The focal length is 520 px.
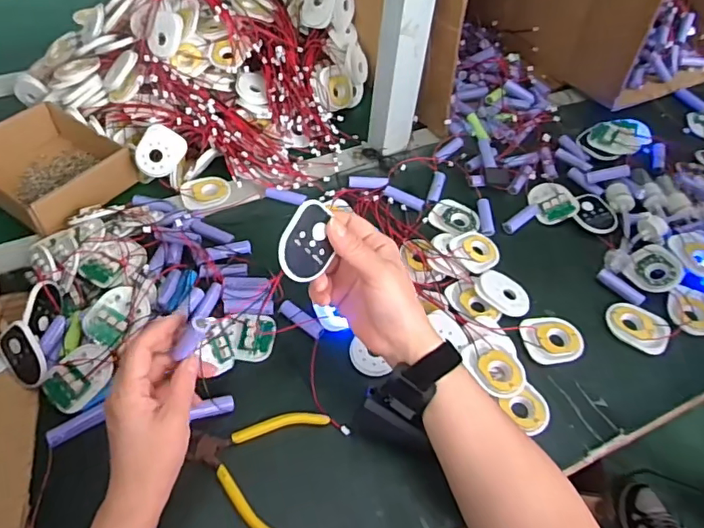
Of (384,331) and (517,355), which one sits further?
(517,355)

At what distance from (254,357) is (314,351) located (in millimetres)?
57

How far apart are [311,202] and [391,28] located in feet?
0.901

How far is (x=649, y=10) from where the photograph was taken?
25.06 inches

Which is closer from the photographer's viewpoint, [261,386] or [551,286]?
[261,386]

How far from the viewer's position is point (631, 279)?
1.858 ft

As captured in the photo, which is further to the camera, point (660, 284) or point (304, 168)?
point (304, 168)

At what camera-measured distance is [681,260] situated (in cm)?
56.2

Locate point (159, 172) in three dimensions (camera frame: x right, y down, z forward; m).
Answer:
(-0.222, -0.106, 0.587)

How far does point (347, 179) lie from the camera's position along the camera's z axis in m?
0.641

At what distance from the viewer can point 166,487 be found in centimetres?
37.4

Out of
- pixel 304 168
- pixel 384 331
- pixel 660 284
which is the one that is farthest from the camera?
pixel 304 168

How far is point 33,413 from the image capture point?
0.450 meters

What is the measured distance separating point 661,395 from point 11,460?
571 mm

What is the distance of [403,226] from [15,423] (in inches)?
16.48

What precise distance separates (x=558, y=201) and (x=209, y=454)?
0.473 meters

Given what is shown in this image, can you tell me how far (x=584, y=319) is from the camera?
0.538m

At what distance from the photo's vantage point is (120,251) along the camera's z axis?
52.2 centimetres

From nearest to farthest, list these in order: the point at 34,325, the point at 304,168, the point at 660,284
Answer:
the point at 34,325
the point at 660,284
the point at 304,168

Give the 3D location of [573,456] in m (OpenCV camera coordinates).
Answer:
(0.191, 0.165, 0.466)

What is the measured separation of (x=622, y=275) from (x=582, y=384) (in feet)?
0.477

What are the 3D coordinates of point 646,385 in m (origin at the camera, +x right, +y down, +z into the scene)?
(0.274, 0.112, 0.501)

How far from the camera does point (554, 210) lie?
62.5cm
